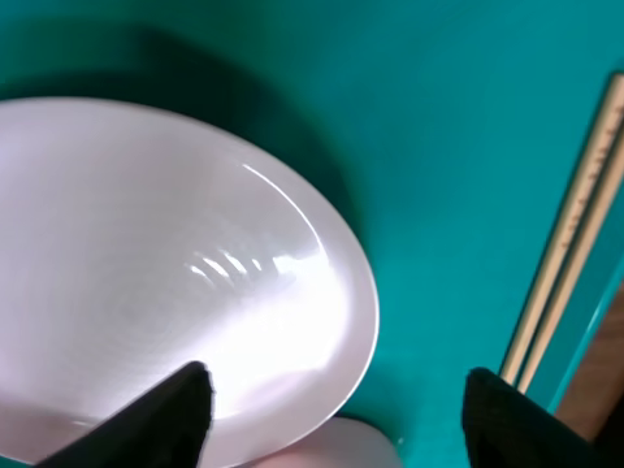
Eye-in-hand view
What's the camera's distance to the spot at (570, 113)?
=> 6 inches
I want to know how far the spot at (501, 57) is from the camera.
=> 5 inches
Compute the depth of the spot at (349, 389) in camera coordinates.
=> 7 inches
